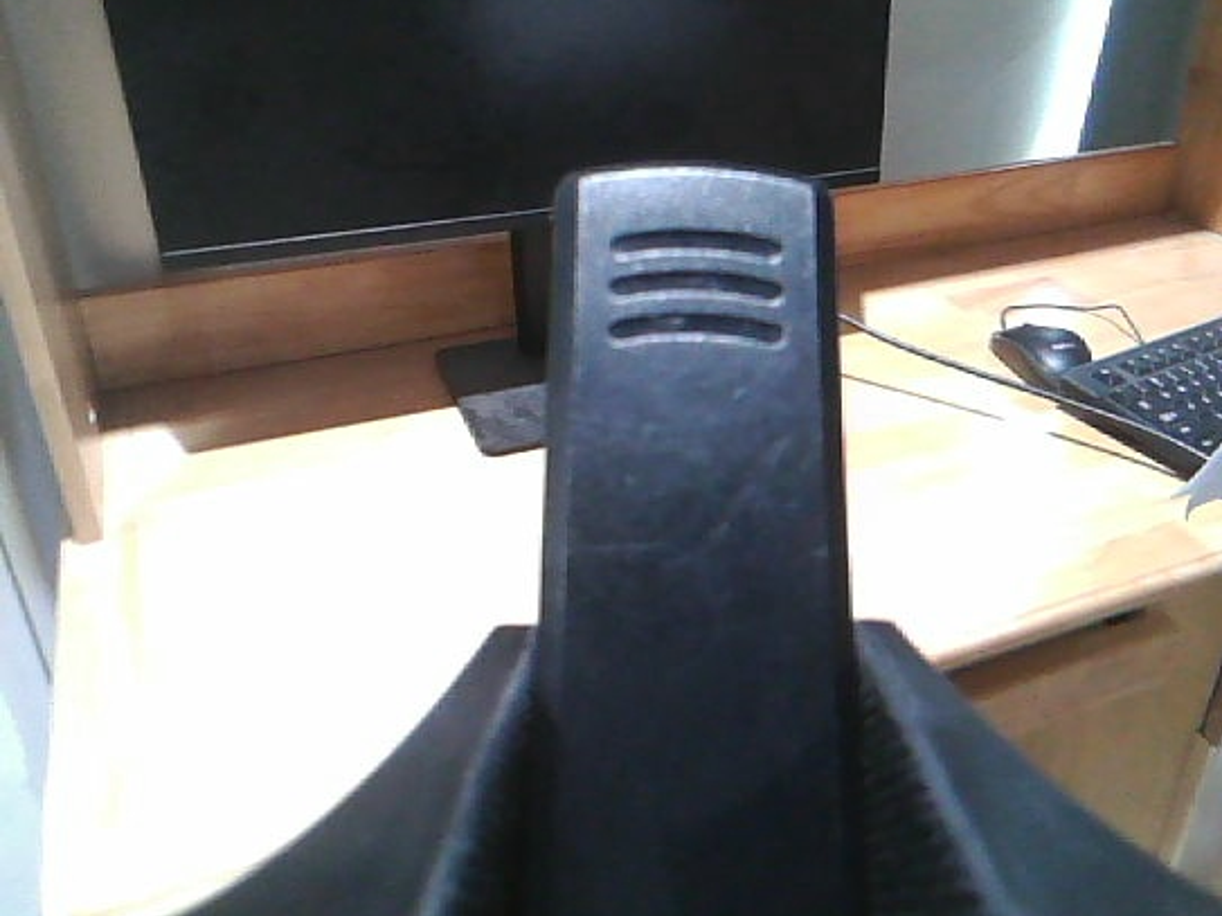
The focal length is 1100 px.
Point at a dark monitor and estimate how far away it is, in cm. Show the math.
Pixel: (343, 86)
Edges: (127, 97), (883, 97)
Apparent span = 883 - 127 = 756 px
Actual span ≈ 52.0 cm
Depth = focal length * actual span / apparent span = 1100 * 52.0 / 756 = 75.7 cm
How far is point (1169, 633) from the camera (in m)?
0.737
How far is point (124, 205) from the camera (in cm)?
89.4
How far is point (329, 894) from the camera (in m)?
0.073
